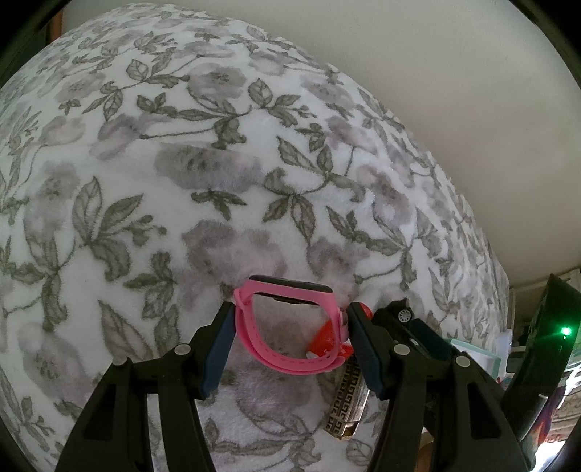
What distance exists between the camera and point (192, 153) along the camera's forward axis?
135 millimetres

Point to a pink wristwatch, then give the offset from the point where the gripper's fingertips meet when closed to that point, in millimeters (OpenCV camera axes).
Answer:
(287,327), offset (-1, 17, 11)

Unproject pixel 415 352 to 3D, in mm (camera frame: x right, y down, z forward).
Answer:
(48, 40, 69)

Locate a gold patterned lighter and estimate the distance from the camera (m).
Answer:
[345, 403], 0.129 m

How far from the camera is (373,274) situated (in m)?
0.180

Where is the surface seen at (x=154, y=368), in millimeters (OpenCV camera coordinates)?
(-51, 45, 64)

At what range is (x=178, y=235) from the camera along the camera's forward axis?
127 millimetres

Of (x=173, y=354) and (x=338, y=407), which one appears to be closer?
(x=173, y=354)

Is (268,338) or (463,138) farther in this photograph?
(463,138)

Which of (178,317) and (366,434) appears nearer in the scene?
(178,317)

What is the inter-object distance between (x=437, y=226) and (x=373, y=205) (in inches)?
5.14

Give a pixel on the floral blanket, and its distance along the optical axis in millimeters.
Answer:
(182, 182), 133 millimeters

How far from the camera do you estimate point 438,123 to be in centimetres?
27.7

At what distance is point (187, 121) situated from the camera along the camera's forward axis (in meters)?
0.147

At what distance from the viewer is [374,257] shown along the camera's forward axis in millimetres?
185

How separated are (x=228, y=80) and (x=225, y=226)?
16.2 cm

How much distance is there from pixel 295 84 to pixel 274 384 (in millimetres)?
292

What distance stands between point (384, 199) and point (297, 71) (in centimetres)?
19.8

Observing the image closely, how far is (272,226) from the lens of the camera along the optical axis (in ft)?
0.504

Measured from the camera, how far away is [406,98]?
0.273 metres
